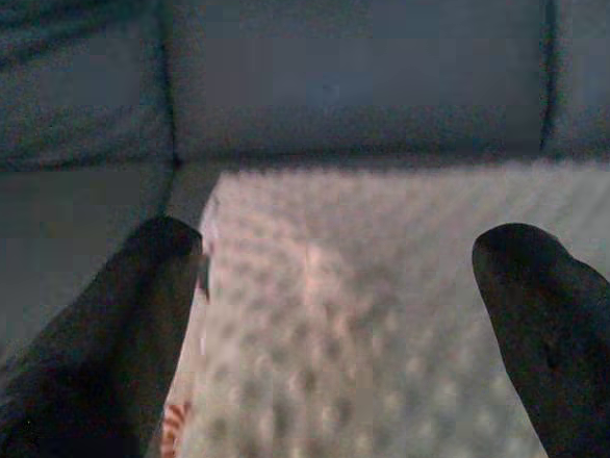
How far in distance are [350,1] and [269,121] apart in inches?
7.04

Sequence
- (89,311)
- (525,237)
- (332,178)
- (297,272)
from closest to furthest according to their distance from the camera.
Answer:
(89,311) → (525,237) → (297,272) → (332,178)

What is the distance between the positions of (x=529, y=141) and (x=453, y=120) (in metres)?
0.127

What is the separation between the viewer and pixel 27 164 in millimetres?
479

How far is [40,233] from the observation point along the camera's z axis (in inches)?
14.99

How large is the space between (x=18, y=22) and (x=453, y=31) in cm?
50.3

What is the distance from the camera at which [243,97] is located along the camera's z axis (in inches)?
20.20

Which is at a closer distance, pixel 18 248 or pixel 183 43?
pixel 18 248

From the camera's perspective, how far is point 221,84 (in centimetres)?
51.1

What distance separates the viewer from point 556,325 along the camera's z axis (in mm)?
71

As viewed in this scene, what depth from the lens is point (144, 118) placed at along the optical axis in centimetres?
50.8

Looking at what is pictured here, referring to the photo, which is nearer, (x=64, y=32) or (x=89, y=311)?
(x=89, y=311)

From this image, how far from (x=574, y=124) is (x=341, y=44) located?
34.9 centimetres

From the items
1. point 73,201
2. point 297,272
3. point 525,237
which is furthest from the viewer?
point 73,201

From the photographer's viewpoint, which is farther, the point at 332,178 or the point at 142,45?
the point at 142,45

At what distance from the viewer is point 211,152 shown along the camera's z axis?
1.729ft

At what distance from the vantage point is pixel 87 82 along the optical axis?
47.9cm

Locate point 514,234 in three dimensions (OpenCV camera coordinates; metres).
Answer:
(0.046, 0.001, 0.092)

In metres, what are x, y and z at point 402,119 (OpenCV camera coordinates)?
(0.125, -0.141, 0.538)

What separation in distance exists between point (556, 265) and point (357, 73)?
1.581ft

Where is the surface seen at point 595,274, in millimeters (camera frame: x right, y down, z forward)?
(54, 8, 77)

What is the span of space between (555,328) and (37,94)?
0.542 metres

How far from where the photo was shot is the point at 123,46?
0.492 meters
